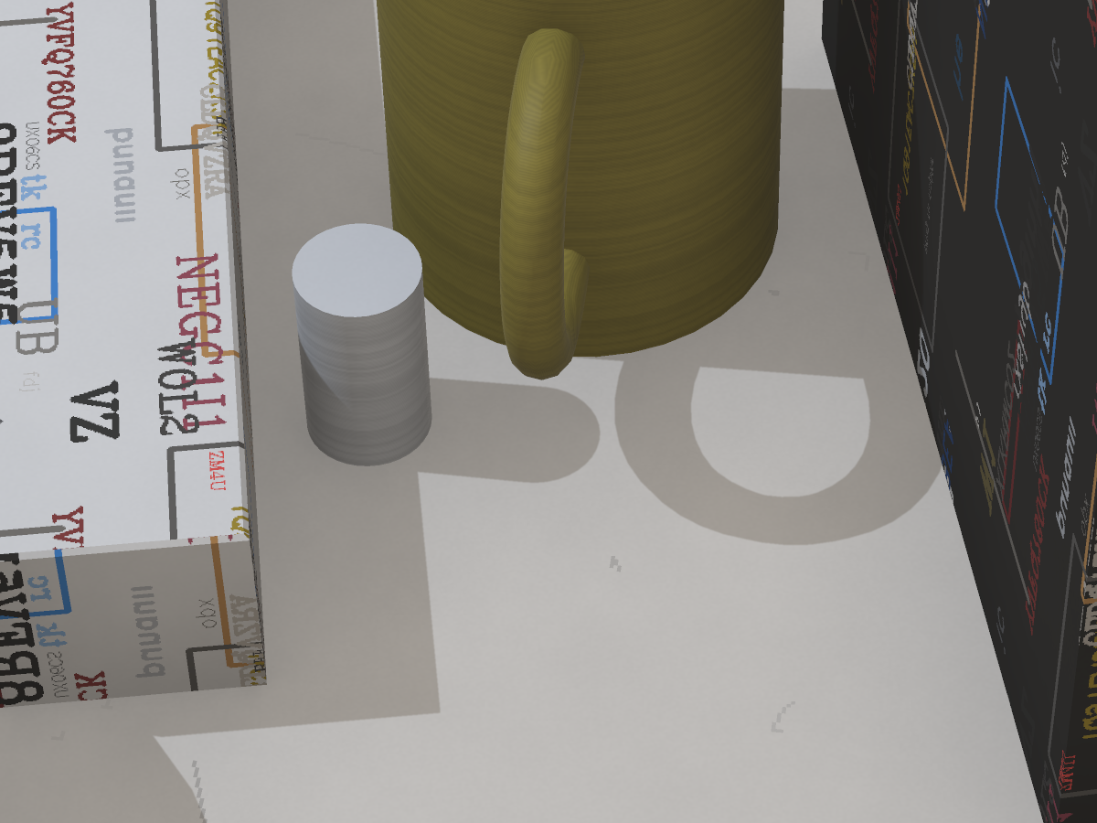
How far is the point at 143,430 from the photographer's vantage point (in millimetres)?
626

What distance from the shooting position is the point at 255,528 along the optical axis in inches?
25.47

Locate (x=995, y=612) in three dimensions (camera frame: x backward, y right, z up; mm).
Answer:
(-634, 71, -32)

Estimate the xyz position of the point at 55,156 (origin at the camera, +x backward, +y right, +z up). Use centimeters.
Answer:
(-66.7, -8.2, 4.2)

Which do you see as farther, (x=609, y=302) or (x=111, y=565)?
(x=609, y=302)

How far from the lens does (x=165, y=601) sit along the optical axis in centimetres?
62.0

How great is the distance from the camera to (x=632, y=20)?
0.629 metres

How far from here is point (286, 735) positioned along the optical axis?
2.072ft

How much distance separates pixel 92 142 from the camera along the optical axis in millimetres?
669

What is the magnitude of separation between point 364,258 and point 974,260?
0.333ft

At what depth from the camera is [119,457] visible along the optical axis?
0.622 m

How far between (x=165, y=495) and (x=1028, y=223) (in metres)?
0.141

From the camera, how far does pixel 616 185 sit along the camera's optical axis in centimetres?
65.5

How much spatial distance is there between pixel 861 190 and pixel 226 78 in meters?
0.114

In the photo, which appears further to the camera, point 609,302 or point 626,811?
point 609,302

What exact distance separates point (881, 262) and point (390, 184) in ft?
0.283
